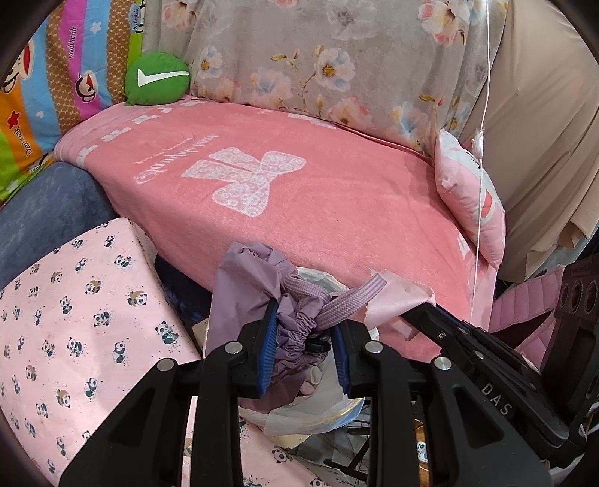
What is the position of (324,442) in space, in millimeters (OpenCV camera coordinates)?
(80, 822, 697)

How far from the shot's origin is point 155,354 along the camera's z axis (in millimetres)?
234

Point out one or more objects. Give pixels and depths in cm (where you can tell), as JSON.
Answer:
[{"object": "green check-mark cushion", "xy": [157, 78], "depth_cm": 69.4}, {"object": "hanging white cord", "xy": [479, 187]}, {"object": "lined bin", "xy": [318, 408], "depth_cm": 25.7}, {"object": "panda-print pink cloth", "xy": [75, 318]}, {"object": "crumpled purple bag", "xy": [258, 296], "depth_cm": 12.3}]

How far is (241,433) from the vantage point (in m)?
0.20

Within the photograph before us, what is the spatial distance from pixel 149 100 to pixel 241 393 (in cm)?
121.8

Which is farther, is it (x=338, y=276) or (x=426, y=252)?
(x=426, y=252)

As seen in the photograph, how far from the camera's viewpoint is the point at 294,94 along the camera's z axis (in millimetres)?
783

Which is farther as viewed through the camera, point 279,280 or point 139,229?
point 139,229

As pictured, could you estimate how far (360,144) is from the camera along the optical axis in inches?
28.99

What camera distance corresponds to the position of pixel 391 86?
0.63 metres

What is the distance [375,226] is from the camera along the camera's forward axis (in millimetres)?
451

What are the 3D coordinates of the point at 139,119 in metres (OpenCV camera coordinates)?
(-0.625, -0.477, 0.608)

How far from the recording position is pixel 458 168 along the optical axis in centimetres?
49.3

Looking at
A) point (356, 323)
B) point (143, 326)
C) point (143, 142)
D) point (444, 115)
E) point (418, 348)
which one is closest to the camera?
point (356, 323)

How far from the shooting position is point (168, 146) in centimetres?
50.9

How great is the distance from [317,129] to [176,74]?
0.78m

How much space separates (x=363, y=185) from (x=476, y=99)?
0.58 m

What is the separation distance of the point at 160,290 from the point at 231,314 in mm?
267
